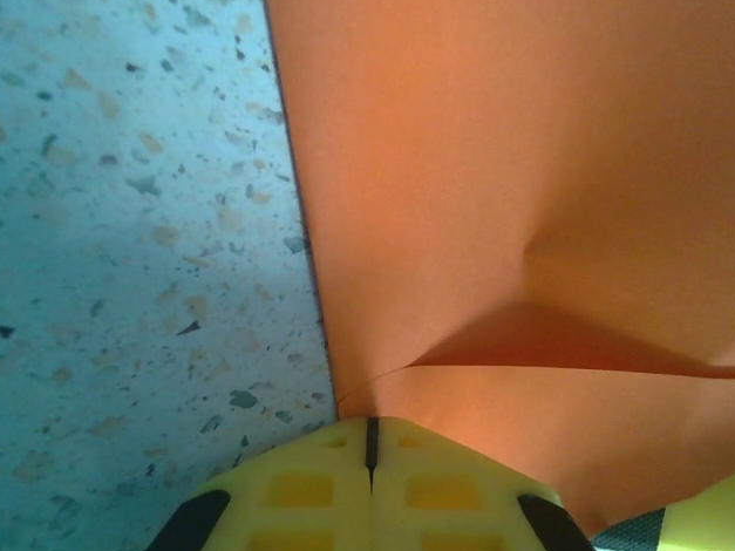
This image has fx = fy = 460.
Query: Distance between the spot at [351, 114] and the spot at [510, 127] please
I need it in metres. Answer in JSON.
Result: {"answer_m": 0.028}
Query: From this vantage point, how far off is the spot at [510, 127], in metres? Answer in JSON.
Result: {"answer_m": 0.077}
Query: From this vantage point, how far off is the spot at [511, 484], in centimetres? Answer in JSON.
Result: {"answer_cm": 6.4}
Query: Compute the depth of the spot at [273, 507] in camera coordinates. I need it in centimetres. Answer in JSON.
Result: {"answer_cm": 6.3}
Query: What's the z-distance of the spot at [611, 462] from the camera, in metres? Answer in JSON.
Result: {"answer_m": 0.102}
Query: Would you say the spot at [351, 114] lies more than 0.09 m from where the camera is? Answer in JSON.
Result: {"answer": false}
